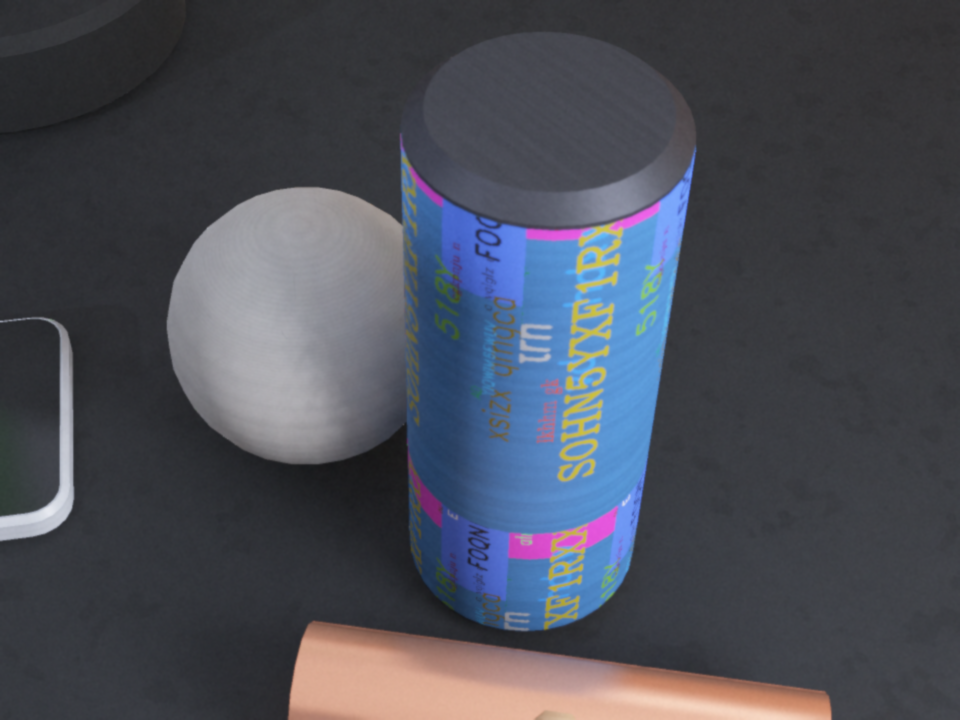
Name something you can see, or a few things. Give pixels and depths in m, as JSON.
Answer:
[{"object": "ball", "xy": [295, 326], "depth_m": 0.347}]

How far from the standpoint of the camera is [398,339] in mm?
357

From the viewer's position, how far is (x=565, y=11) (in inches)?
20.69

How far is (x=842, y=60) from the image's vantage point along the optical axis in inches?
20.09

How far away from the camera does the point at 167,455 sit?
39.5cm

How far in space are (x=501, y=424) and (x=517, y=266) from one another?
0.142 ft

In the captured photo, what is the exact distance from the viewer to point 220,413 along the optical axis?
1.184ft

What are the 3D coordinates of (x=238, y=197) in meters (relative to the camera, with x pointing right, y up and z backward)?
(-0.071, 0.048, -0.460)

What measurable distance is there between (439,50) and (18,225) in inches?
5.78

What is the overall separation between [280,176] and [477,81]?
0.19 meters

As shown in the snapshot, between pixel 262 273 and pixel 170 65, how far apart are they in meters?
0.18

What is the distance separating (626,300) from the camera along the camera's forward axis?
0.930ft

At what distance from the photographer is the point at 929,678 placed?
35.6cm

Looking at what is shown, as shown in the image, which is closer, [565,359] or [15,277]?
[565,359]

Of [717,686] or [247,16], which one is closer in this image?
[717,686]

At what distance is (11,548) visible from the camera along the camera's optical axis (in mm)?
375

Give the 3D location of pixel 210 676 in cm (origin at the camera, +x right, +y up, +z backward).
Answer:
(-6.1, -7.1, -35.3)

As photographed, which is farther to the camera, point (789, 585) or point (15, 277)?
point (15, 277)
